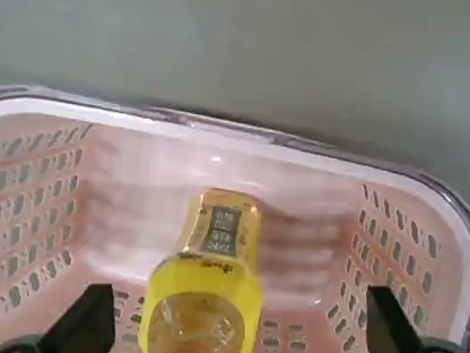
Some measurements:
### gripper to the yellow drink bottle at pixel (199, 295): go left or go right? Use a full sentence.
The side of the gripper that the yellow drink bottle at pixel (199, 295) is on is the left.

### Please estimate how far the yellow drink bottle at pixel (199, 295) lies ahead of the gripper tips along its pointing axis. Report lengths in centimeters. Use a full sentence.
Projected onto the approach axis, the distance from the fingertips to the yellow drink bottle at pixel (199, 295) comes to 5.5 centimetres.

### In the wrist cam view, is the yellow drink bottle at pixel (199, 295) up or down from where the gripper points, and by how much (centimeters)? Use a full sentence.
Seen from the wrist camera, the yellow drink bottle at pixel (199, 295) sits off the gripper axis vertically, at 2.8 centimetres down.

